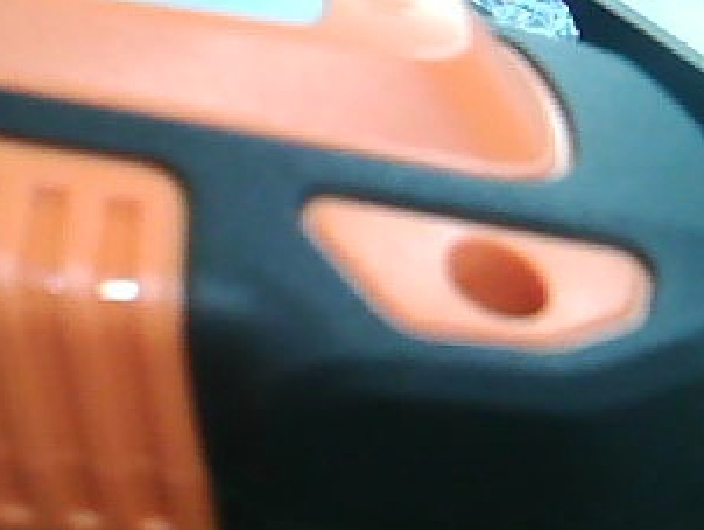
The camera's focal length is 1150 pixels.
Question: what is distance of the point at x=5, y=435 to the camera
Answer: roughly 2.4 inches

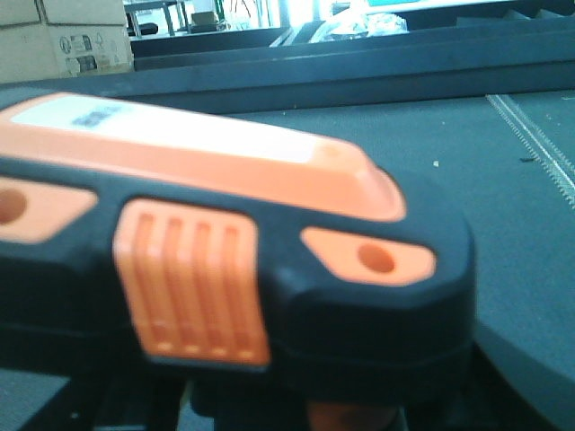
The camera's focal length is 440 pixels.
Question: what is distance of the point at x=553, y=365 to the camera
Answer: roughly 10.1 inches

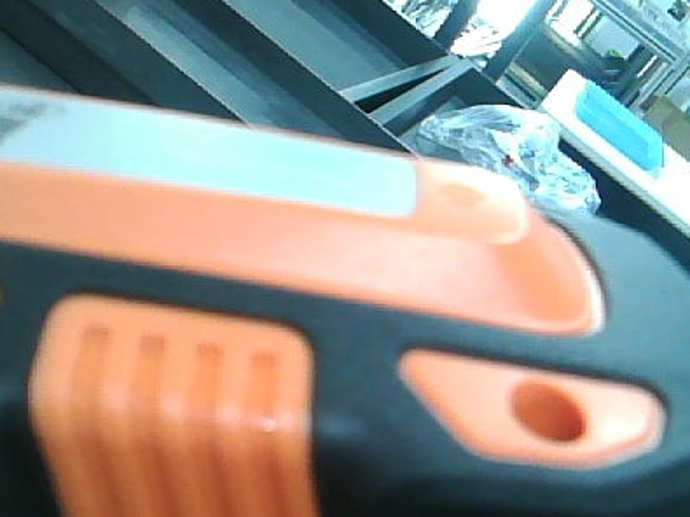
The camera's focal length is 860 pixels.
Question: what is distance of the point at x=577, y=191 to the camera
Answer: roughly 56.2 inches

